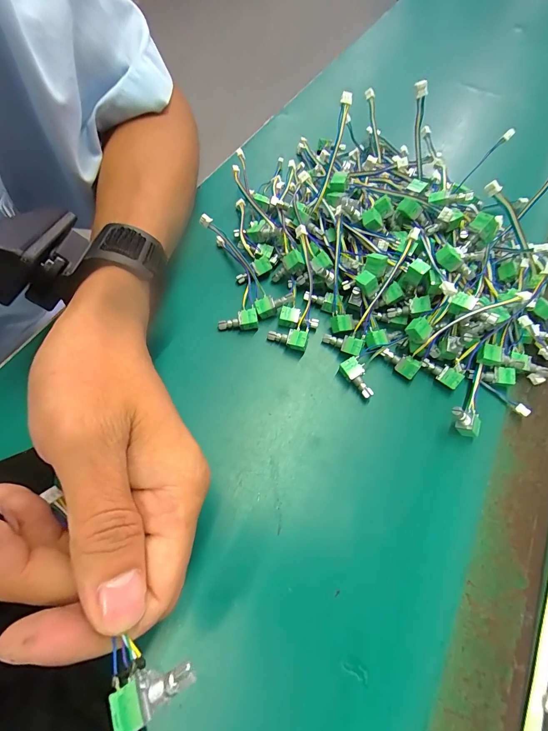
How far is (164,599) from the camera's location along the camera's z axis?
0.396 feet

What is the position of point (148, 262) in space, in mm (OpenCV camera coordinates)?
(-67, -55, 178)

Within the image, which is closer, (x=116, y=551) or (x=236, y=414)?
(x=116, y=551)

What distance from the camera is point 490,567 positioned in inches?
7.17

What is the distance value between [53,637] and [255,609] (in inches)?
3.87

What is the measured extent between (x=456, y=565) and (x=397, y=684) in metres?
0.06

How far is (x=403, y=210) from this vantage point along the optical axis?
0.796 feet

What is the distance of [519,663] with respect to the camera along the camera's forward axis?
0.17 metres

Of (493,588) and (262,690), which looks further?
(493,588)

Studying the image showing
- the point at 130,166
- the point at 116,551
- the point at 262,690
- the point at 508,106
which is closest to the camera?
the point at 116,551

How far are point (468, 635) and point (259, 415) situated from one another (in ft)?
0.52

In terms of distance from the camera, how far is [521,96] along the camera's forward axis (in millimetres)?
501

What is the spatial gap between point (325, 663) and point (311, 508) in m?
0.07

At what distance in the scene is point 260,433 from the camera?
0.683 feet

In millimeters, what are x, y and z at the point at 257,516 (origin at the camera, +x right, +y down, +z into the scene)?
(-9, 86, 188)

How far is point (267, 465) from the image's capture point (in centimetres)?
20.0

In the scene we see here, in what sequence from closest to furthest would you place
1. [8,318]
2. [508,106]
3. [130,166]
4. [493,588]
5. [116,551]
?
[116,551] < [493,588] < [130,166] < [8,318] < [508,106]

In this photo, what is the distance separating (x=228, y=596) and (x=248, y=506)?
0.04 metres

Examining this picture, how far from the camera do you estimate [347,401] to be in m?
0.22

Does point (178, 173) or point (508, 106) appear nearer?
point (178, 173)

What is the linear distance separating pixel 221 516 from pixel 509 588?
16.0 cm

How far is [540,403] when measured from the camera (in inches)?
8.98

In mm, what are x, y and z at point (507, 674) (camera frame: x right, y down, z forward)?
(115, 151, 162)
